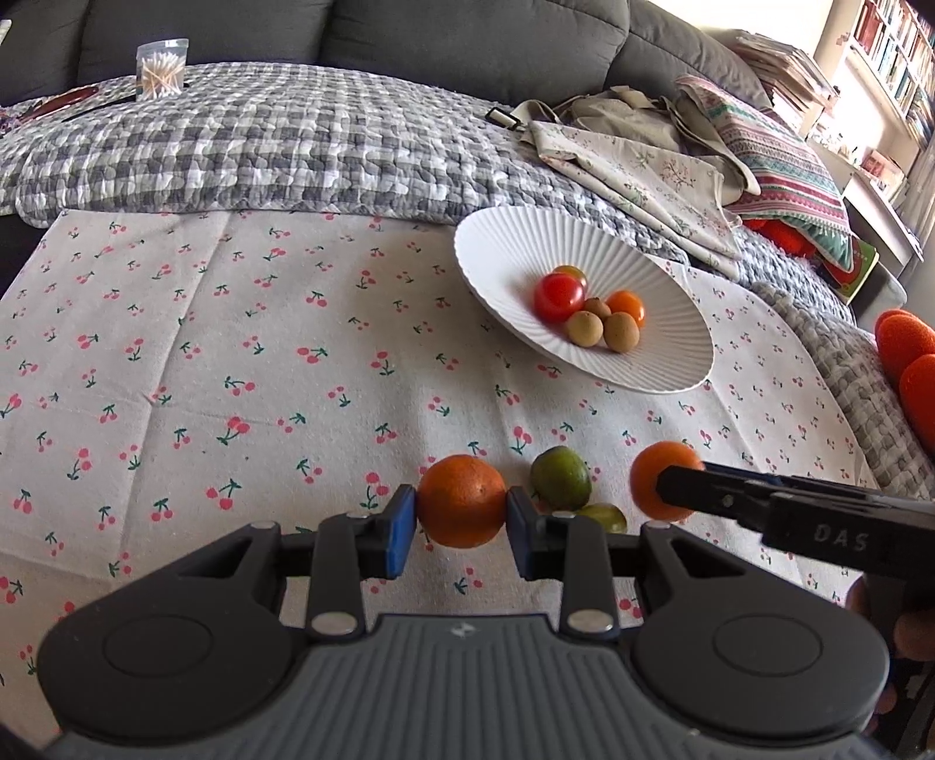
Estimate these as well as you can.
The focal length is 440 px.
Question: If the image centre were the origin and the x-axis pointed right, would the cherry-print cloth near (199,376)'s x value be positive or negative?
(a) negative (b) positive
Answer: (a)

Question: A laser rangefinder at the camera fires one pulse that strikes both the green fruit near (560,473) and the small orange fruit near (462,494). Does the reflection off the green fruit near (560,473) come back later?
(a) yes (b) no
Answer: (a)

